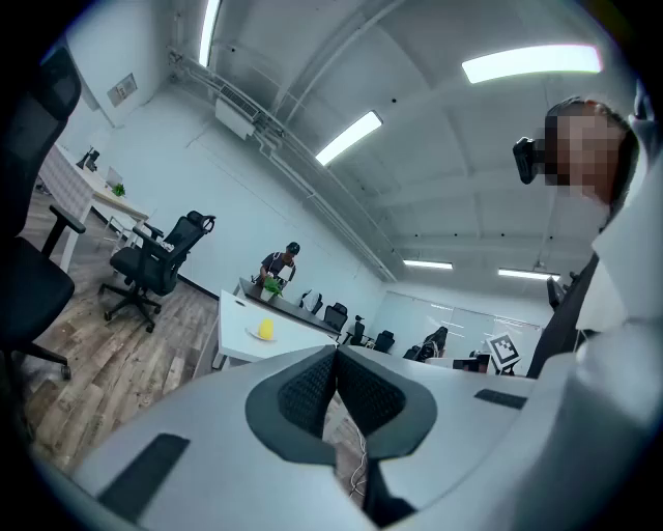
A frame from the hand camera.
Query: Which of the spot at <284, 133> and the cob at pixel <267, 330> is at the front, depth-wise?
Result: the cob at pixel <267, 330>
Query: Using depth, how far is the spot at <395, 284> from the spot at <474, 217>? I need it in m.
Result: 3.143 m
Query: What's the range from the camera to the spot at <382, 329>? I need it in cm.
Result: 457.8 cm
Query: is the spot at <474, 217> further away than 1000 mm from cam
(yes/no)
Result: yes
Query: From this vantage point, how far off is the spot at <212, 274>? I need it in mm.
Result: 2557 mm
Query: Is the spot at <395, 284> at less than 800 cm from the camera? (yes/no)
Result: yes
